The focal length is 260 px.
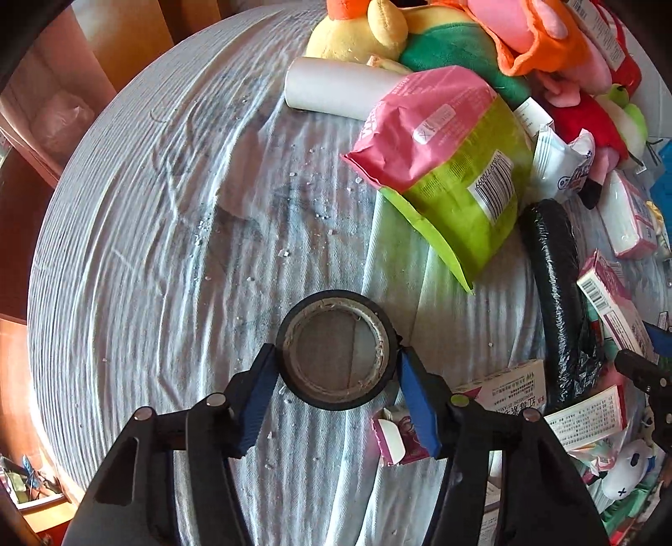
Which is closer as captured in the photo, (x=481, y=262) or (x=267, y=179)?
(x=481, y=262)

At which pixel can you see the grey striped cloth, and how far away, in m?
(168, 252), 0.139 m

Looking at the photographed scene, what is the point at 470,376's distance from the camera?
126 mm

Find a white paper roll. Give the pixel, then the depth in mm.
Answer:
(336, 88), 139 mm

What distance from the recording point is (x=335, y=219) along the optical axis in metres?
0.147

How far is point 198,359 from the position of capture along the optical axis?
0.410 ft

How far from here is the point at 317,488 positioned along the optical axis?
109mm

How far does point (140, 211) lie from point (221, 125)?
9.5cm

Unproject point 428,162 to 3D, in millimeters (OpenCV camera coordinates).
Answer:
(43, -57, 104)

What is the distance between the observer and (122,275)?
0.444ft

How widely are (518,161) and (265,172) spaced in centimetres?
16.1

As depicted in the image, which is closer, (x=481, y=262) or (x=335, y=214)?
(x=481, y=262)

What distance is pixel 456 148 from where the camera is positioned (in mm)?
100

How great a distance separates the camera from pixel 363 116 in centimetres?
15.5

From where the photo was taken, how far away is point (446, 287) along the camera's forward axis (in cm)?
13.7

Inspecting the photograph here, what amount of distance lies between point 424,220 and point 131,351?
0.188m

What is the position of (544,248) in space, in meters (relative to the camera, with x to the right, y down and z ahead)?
(0.135, -0.024, 0.125)

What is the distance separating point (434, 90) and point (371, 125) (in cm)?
5.2

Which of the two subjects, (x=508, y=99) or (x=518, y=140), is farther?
(x=508, y=99)

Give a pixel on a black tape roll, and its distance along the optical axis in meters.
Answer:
(336, 349), 0.129 meters
